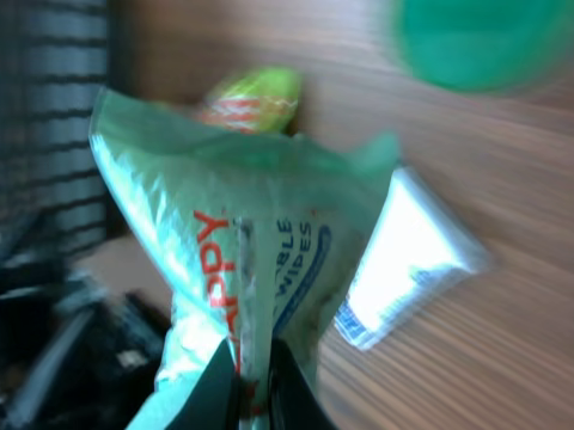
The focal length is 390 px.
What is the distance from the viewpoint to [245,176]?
9.1 cm

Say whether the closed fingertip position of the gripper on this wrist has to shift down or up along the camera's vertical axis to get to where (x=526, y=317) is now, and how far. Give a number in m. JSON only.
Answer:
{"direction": "down", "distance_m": 0.024}

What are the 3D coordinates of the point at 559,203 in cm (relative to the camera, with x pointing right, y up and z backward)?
(13.9, 0.6, -20.9)

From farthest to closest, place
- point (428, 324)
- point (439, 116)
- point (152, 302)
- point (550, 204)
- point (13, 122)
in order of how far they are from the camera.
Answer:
point (152, 302) > point (13, 122) > point (428, 324) > point (439, 116) > point (550, 204)

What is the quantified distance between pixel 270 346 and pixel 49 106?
406 millimetres

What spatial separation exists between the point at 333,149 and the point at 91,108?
293 mm

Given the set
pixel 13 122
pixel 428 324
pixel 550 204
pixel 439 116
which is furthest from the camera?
pixel 13 122

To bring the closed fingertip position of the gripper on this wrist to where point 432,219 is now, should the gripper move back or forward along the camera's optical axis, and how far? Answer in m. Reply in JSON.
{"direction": "forward", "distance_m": 0.135}

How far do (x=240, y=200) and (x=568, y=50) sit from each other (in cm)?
19.4

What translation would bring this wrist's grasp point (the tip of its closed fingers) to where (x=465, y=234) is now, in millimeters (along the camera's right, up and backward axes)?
(113, 23, -144)

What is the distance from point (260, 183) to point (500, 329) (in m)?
0.213

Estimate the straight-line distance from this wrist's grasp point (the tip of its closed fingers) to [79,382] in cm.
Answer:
20.2

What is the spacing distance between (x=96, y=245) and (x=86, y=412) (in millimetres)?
293

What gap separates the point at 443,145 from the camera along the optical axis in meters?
0.236

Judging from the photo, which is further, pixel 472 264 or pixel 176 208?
pixel 472 264

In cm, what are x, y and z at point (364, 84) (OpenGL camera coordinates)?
(5.0, 8.5, -25.7)

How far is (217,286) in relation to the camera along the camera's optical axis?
8.1 centimetres

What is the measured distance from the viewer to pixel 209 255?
8.2 cm

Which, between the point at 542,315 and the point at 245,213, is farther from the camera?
the point at 542,315

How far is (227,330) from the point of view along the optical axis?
8.1 centimetres

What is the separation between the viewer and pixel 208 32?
0.331 meters

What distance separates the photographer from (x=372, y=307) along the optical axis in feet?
0.866

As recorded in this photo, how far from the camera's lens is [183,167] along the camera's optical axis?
0.289 feet

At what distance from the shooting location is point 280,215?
86 mm

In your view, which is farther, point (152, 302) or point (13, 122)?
point (152, 302)

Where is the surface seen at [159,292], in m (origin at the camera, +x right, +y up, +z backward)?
(-0.162, -0.098, -0.479)

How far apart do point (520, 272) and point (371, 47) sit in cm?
16.0
